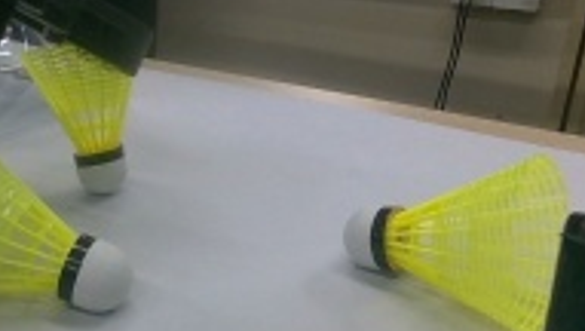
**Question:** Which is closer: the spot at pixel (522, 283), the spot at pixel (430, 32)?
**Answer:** The spot at pixel (522, 283).

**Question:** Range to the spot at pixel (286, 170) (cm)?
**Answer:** Around 38.7 centimeters.

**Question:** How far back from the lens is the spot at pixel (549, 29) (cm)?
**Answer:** Around 141.9 centimeters.

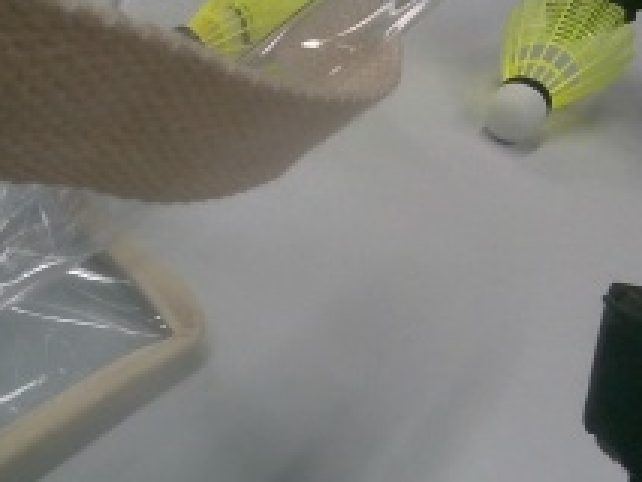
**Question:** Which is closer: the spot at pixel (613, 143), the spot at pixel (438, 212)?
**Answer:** The spot at pixel (438, 212).

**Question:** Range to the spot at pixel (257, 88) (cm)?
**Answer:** Around 7.3 centimeters.

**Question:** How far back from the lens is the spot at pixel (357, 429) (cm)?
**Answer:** Around 18.2 centimeters.

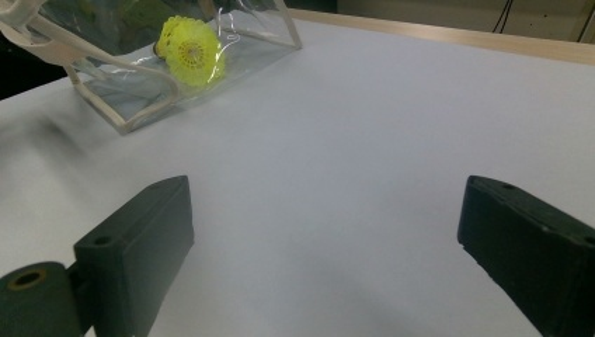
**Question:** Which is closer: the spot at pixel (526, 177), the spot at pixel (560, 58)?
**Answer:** The spot at pixel (526, 177).

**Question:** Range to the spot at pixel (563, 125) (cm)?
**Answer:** Around 22.2 centimeters.

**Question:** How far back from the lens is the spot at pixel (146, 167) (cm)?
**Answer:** Around 26.0 centimeters.

